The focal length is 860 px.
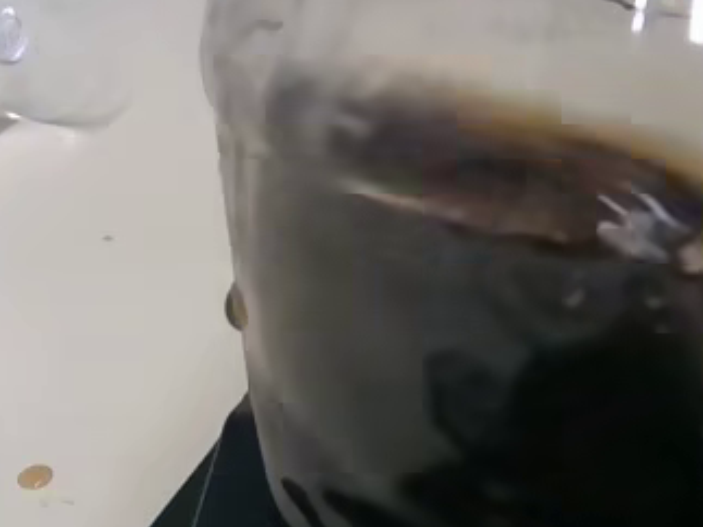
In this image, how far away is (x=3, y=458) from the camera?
0.173 m

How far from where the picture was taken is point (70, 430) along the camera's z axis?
0.591ft

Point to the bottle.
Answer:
(597,212)

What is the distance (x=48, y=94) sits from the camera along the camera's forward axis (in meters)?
0.297

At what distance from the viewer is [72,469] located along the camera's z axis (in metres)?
0.171

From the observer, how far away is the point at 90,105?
1.006ft

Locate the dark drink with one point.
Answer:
(597, 497)

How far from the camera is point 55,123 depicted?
0.295 m
